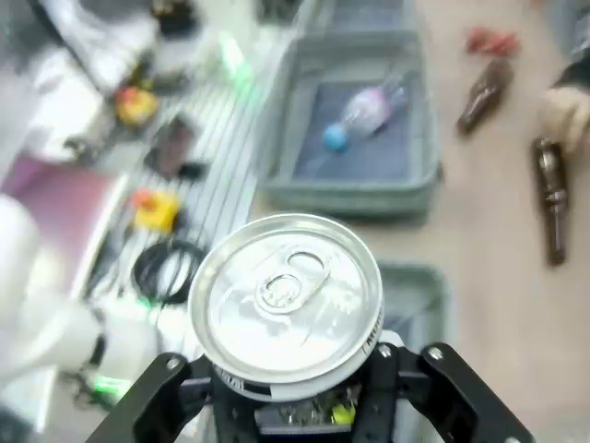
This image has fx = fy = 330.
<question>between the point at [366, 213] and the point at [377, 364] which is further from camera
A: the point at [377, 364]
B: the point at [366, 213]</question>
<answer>B</answer>
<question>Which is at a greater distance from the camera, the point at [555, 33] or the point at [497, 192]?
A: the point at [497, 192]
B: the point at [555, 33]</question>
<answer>B</answer>
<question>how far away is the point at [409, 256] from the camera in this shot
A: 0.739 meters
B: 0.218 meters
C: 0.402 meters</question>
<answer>C</answer>
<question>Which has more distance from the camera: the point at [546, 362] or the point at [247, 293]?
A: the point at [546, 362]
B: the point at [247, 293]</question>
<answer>A</answer>
